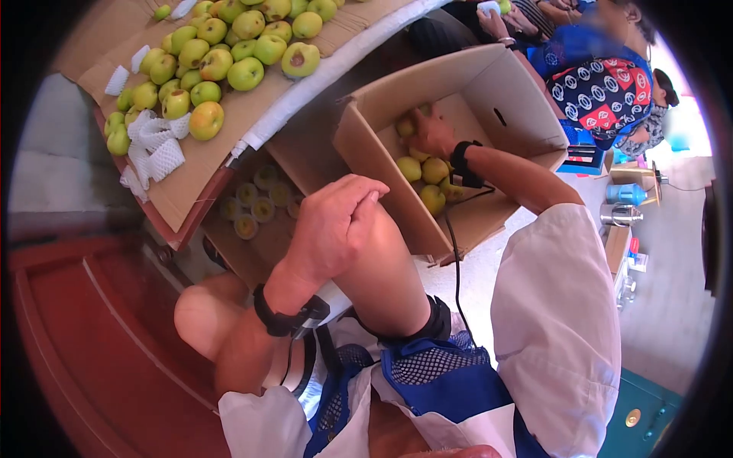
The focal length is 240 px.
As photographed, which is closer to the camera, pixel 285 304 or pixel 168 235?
pixel 285 304

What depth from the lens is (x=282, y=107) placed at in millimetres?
336

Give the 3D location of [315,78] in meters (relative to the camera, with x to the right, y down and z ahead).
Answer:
(-0.087, -0.284, 0.343)

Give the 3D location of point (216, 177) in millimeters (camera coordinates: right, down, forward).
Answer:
(-260, -105, 342)

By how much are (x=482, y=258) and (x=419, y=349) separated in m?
0.681

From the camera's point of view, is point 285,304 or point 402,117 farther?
point 402,117

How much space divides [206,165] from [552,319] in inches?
20.22

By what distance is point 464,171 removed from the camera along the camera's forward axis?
0.396 meters

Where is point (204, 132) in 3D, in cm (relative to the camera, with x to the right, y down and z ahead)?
(-25.9, -17.1, 28.7)

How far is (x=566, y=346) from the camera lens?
0.110 metres

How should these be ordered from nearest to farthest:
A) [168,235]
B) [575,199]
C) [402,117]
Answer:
[575,199] < [168,235] < [402,117]

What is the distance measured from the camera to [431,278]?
82.4cm

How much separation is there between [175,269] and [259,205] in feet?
1.287

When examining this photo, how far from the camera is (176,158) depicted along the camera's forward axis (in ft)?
0.962

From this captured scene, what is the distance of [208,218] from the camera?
2.153 feet

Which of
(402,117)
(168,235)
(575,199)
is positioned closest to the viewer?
(575,199)

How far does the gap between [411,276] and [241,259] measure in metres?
0.605

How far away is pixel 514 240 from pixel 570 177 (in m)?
1.293

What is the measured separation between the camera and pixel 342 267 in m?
0.244

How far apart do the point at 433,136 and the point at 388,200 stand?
0.637 ft

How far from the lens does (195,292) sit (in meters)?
0.299

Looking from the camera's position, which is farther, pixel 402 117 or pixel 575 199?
pixel 402 117

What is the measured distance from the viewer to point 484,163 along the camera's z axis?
337mm
